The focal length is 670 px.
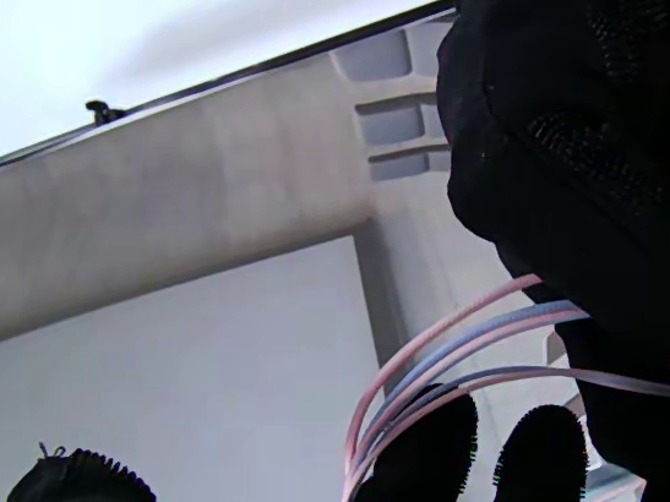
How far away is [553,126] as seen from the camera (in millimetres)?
99

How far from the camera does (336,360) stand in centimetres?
66.5

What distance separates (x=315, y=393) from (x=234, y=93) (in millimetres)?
514

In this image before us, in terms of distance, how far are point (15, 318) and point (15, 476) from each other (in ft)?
0.75

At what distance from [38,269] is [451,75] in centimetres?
89.9

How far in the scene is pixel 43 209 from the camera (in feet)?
3.35

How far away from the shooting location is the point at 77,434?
0.72 m

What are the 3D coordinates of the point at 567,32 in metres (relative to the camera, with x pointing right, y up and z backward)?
(0.038, 0.036, -0.108)

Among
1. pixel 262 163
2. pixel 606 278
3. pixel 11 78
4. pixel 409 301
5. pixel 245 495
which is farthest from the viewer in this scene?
pixel 11 78

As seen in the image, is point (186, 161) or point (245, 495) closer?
point (245, 495)

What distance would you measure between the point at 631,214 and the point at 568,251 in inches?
0.45

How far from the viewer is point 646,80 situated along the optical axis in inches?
4.34

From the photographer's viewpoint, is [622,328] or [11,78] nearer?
[622,328]

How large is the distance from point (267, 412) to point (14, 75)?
53.85 inches

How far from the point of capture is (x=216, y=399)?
68.7cm

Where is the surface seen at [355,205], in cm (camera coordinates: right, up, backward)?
(3.0, 5.4, -82.8)

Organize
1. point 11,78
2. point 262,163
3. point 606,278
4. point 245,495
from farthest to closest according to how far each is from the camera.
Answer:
point 11,78 → point 262,163 → point 245,495 → point 606,278

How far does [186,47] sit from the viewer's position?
1701mm

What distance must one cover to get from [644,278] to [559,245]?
14 mm

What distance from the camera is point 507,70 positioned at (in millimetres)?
108

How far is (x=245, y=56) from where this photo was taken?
5.622 feet

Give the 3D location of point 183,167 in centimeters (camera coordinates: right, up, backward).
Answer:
(-19.8, 11.2, -99.5)

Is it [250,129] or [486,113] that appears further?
[250,129]
